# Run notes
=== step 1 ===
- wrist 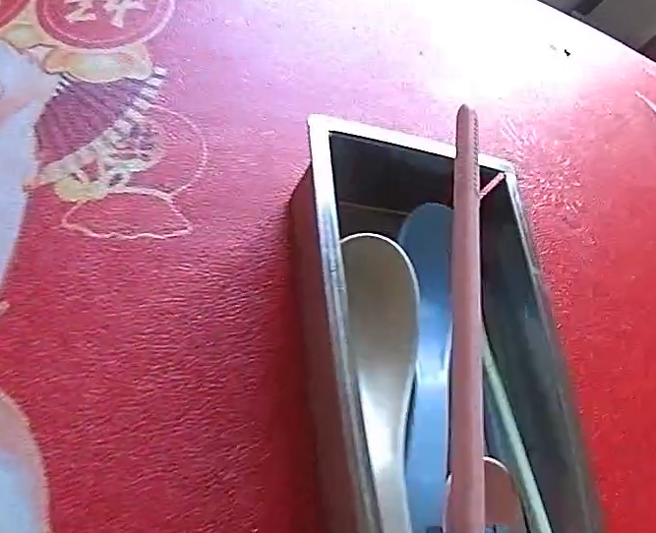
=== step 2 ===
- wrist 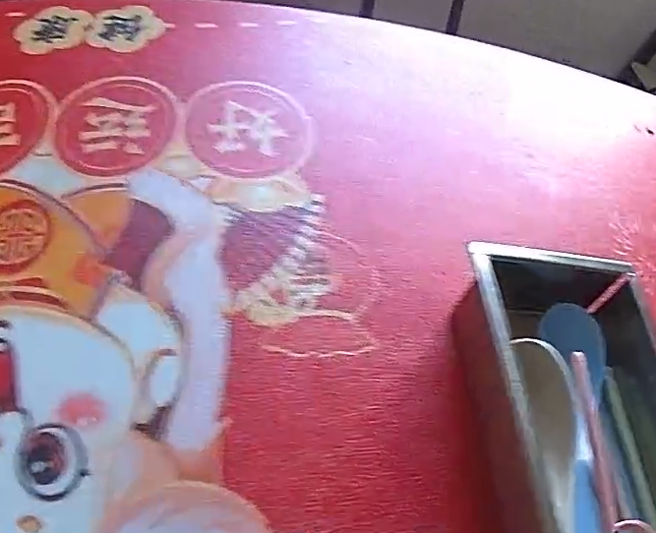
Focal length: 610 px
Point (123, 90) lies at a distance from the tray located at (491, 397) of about 0.26 metres.
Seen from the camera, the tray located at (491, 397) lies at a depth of 0.24 metres.
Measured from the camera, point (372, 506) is 0.22 metres away.
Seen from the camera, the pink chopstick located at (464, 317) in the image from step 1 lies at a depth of 0.14 metres.
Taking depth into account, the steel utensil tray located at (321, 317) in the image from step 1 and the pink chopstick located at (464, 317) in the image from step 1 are 0.08 metres apart.
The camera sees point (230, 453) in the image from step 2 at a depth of 0.22 metres.
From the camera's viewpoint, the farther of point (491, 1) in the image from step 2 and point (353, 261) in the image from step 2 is point (491, 1) in the image from step 2.
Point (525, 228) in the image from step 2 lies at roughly 0.34 metres from the camera.
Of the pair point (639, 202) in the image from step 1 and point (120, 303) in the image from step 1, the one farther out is point (639, 202) in the image from step 1.
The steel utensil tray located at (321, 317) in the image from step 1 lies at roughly 0.21 metres from the camera.
